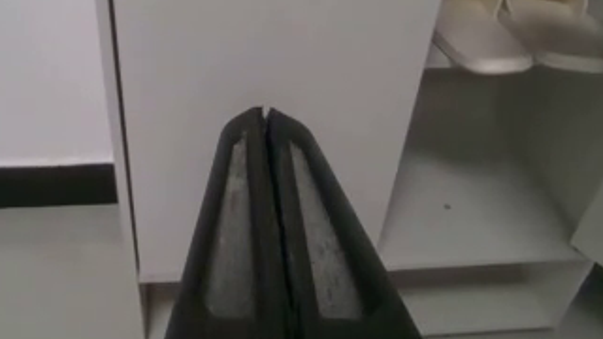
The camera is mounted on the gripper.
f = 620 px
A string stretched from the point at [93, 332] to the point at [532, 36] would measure 545 millimetres.
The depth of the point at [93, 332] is 684 millimetres.
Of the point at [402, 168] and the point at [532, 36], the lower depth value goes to the point at [532, 36].
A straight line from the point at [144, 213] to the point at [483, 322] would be 440 millimetres long.
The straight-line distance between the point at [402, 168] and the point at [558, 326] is 264 millimetres.
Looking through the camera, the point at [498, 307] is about 766 millimetres away.
